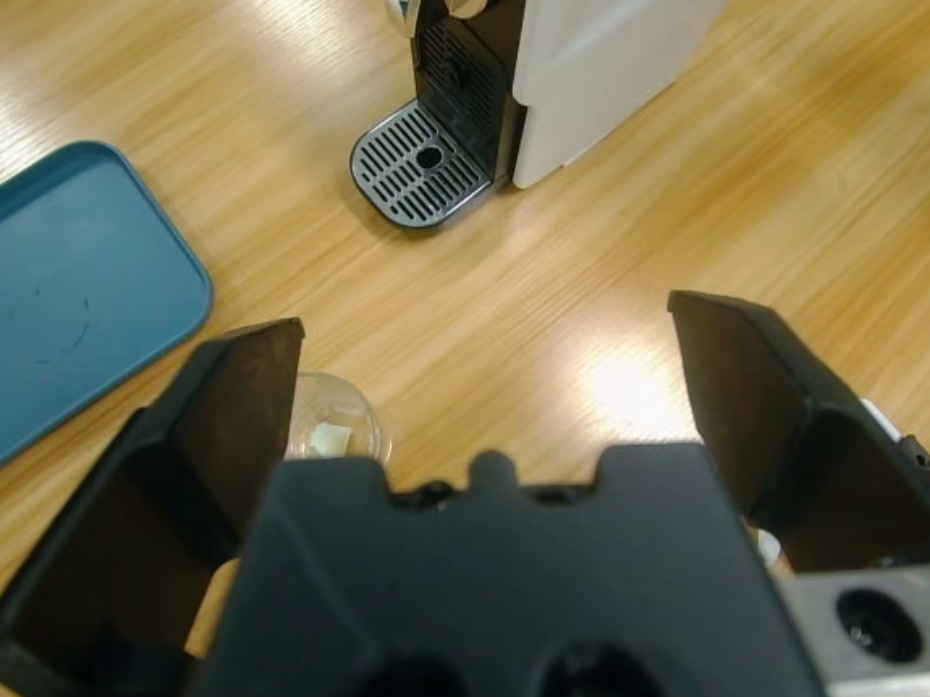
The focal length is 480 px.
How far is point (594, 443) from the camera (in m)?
0.329
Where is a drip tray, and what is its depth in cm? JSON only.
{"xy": [413, 170], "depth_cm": 33.3}
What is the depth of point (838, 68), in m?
0.403
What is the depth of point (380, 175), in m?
0.329
